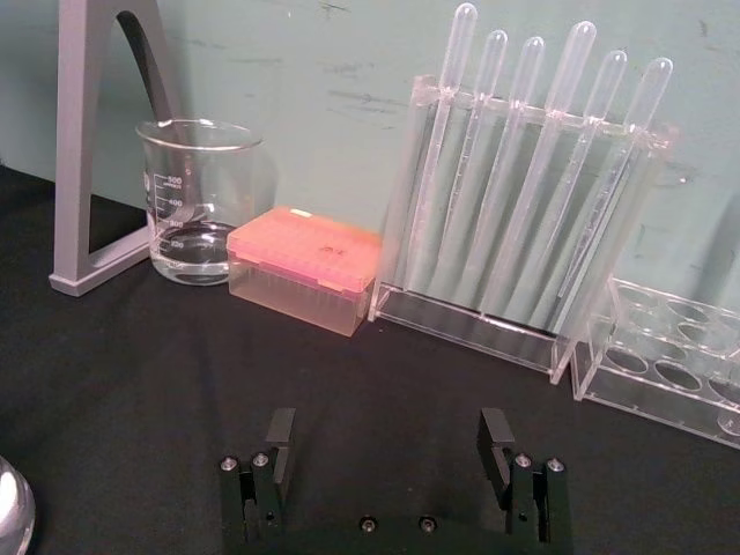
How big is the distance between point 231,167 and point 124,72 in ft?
0.610

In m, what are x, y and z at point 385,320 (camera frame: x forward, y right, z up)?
(0.377, 0.015, -0.036)

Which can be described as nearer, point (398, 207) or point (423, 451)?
point (423, 451)

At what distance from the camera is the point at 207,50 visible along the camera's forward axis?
0.393 m

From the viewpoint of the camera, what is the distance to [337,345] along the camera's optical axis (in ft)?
1.117

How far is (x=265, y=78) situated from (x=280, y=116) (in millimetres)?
33

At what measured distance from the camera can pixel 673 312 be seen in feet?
1.105

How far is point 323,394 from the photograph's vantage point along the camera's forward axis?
0.966 feet

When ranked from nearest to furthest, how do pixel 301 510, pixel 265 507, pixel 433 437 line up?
pixel 265 507
pixel 301 510
pixel 433 437

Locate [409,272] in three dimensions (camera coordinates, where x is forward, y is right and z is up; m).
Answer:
(0.416, 0.039, 0.005)

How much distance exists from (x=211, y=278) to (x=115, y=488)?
189mm

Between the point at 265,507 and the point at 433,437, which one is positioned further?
the point at 433,437

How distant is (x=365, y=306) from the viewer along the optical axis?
36.3cm

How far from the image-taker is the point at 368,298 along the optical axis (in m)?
0.358

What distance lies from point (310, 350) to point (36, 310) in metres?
0.197

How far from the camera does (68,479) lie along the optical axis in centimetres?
21.9

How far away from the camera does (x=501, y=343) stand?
37.2 centimetres

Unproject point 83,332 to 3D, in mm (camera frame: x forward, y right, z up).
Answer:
(309, -194, -38)

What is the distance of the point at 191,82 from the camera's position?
41.2 cm

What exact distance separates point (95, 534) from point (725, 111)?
43.0cm

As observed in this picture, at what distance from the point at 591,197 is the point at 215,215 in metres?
0.287

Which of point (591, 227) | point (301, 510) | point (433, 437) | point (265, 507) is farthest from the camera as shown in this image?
point (591, 227)

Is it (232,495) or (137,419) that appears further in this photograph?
(137,419)
